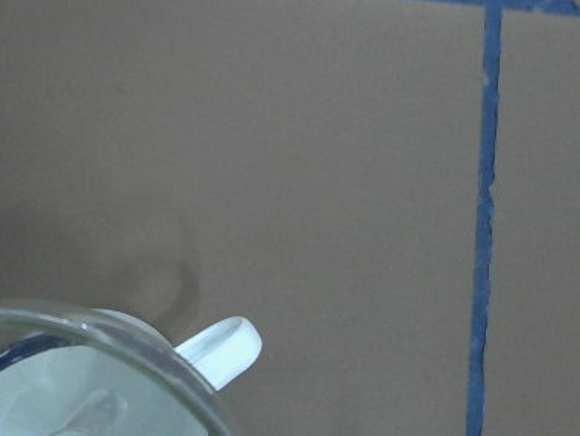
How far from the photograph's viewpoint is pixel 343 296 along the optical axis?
372 mm

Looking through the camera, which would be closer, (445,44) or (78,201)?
(78,201)

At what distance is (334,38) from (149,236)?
0.141m

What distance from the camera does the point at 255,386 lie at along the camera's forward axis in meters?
0.362

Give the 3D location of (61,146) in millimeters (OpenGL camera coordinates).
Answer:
(-113, 35, -340)

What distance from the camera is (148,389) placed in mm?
249

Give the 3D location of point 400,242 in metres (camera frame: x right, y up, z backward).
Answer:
(0.057, -0.012, -0.378)

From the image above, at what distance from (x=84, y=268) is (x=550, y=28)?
11.05 inches

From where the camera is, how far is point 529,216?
0.394 meters

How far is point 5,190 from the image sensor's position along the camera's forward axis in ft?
1.096

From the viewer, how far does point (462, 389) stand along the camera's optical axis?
386 millimetres

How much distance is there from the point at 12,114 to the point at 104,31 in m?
0.062

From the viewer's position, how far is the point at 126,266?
347 mm

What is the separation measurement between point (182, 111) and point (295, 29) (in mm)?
73

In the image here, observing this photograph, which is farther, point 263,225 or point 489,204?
point 489,204

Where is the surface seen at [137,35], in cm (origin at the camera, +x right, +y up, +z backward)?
(-7.7, 9.2, -34.7)

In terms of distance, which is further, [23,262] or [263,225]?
[263,225]

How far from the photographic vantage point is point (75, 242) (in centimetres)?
34.2

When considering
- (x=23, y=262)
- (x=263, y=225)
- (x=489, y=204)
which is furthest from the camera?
(x=489, y=204)

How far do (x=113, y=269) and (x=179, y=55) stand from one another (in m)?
0.113

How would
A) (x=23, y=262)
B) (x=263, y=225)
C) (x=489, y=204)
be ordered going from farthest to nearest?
(x=489, y=204)
(x=263, y=225)
(x=23, y=262)

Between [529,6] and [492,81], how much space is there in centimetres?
4.7

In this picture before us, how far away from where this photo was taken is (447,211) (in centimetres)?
38.4
